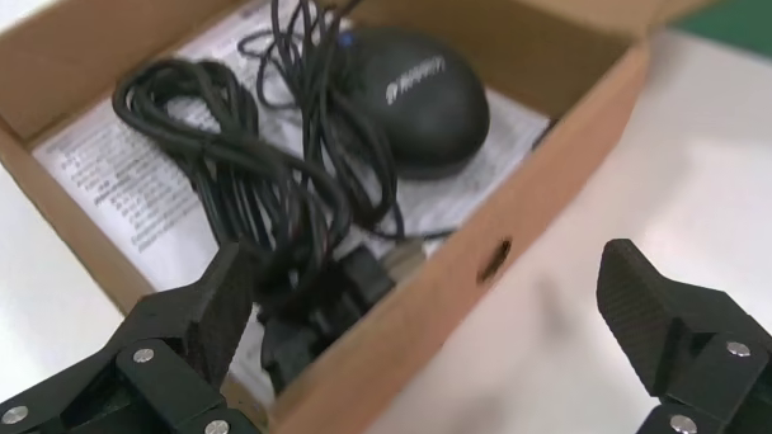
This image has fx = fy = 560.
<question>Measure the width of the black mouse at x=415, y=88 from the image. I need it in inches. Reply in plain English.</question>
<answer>Probably around 1.8 inches.</answer>
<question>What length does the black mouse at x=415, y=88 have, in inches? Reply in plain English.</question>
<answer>Roughly 2.9 inches.</answer>
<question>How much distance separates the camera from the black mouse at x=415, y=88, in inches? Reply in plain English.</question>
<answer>Estimated at 8.7 inches.</answer>
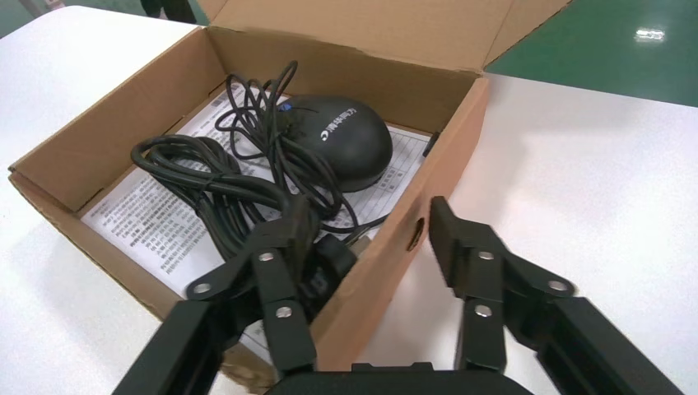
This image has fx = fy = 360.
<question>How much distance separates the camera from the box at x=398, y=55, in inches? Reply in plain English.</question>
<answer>Estimated at 9.0 inches.</answer>
